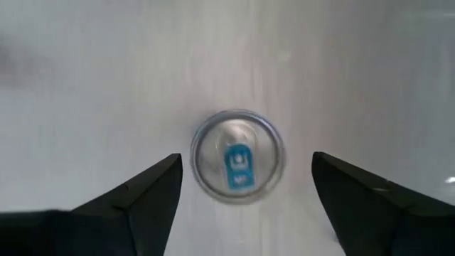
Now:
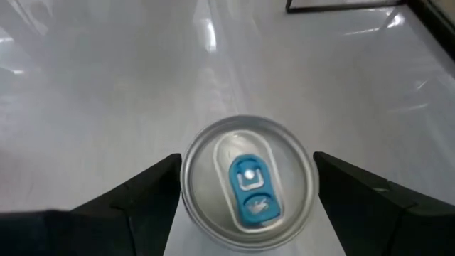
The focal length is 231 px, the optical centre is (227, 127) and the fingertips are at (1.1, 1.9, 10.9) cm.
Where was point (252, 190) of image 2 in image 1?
[238, 170]
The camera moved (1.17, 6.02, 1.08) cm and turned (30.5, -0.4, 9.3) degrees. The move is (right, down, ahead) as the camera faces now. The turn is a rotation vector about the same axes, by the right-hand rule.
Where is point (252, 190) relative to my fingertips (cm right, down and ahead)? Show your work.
Match in image 1: (238, 170)
Lens distortion: small
Without the rotation = (238, 170) rotated by (-30.5, 0.4, -9.3) degrees = (264, 324)
Parallax in y = 324 - 190 = 134 px
Pixels from centre = 324 - 127 = 197 px
Depth = (focal length * move down - pixels from centre * move ahead) / parallax = (231 * 6.02 - 197 * 1.08) / 134 = (1390.62 - 212.76) / 134 = 1177.86 / 134 = 8.8 cm
Right of the camera = (x - centre x) * depth / focal length = (252 - 227) * 8.8 / 231 = 1.0 cm
Down from the camera = (y - centre y) * depth / focal length = (190 - 127) * 8.8 / 231 = 2.4 cm
From the fingertips = (right, down, depth) - fingertips = (1.0, 2.4, 8.8) - (1.1, 1.9, 10.9) = (-0.1, 0.5, -2.1) cm
Is that point where the fingertips would close? yes
